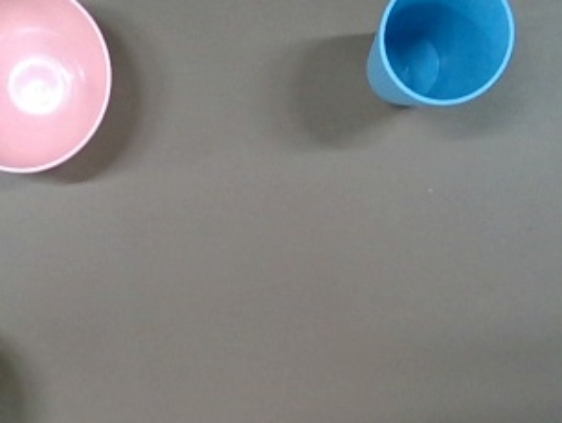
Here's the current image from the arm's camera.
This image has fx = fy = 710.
Q: Estimate depth: pixel (274, 313). [millimetres] Just the number.
A: 569
Q: So how far is pixel (155, 219) from pixel (274, 313), in millimetres? Just the number.
A: 121
Q: How far is pixel (210, 412) from me, looking through this camera, in millimetres? Just the number.
A: 565
